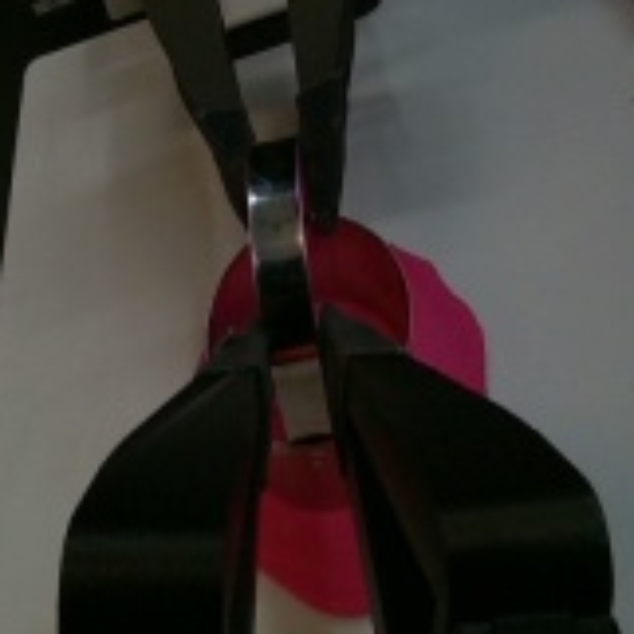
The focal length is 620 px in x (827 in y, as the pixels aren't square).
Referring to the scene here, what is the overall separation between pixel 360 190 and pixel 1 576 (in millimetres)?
163

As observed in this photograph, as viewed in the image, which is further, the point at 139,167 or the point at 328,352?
the point at 139,167

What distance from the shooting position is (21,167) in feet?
0.926

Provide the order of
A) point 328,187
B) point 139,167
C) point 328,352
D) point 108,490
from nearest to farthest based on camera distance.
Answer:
1. point 108,490
2. point 328,352
3. point 328,187
4. point 139,167

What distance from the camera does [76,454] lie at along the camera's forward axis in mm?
209

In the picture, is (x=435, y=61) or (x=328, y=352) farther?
(x=435, y=61)

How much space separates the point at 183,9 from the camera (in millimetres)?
187

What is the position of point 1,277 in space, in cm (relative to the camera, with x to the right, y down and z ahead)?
(-13.5, -1.2, 25.1)

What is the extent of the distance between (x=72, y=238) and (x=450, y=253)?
15.6cm

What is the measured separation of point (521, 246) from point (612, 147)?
0.049 metres

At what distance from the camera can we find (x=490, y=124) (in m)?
0.249

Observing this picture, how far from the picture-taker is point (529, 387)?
0.198 metres

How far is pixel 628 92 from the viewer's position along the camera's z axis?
24.6 centimetres

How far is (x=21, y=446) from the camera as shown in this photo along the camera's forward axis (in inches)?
8.40

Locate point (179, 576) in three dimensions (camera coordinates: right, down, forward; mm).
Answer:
(-16, 22, 70)

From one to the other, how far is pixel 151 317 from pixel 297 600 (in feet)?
0.322

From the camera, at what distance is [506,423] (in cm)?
9.1

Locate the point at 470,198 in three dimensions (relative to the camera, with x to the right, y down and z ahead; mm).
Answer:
(57, -33, 234)

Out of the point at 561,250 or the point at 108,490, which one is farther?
the point at 561,250

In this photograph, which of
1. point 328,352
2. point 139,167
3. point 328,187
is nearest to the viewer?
point 328,352

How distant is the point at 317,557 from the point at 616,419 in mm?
93

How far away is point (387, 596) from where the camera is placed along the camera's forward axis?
0.110 m

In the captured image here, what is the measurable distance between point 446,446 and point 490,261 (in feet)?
0.469
